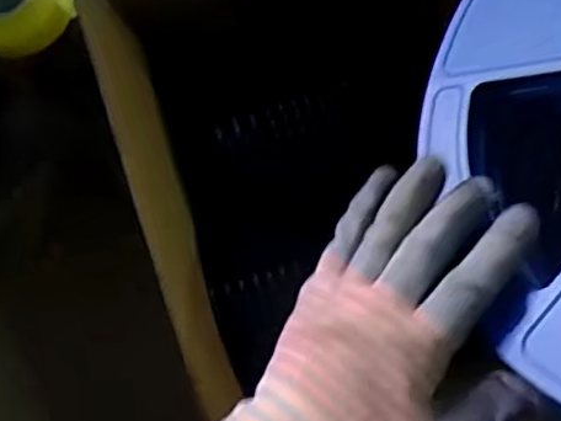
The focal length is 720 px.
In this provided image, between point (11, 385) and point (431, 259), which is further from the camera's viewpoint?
point (11, 385)

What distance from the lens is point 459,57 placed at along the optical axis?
15.32 inches

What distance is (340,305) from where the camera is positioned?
31.9 centimetres

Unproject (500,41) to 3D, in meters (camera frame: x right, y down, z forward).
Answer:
(0.114, -0.088, 0.373)

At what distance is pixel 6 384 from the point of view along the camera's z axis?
4.386ft

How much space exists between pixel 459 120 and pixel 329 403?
0.16 metres

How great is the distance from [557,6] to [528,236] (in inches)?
4.95

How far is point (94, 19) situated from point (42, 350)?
89.4cm

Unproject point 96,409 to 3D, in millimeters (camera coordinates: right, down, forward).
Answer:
(-375, 406, 1465)

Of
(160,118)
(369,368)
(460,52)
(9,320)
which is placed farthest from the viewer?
(9,320)

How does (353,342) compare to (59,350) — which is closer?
(353,342)

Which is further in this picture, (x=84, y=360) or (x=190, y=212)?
(x=84, y=360)

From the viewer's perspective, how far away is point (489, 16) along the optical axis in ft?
1.27

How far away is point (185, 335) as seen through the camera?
2.297 ft

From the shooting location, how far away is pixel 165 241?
0.70m

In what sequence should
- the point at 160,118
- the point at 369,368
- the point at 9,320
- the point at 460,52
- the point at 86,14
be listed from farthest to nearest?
the point at 9,320 → the point at 160,118 → the point at 86,14 → the point at 460,52 → the point at 369,368

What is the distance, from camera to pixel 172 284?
2.292ft

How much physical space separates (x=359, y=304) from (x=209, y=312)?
563 mm

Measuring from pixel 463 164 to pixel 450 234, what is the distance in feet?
0.18

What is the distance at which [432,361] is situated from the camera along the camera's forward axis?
0.993 ft

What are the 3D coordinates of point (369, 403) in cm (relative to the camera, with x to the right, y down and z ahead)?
(3.8, 8.2, 30.3)

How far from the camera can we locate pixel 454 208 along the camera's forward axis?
0.33m

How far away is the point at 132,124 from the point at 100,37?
84mm
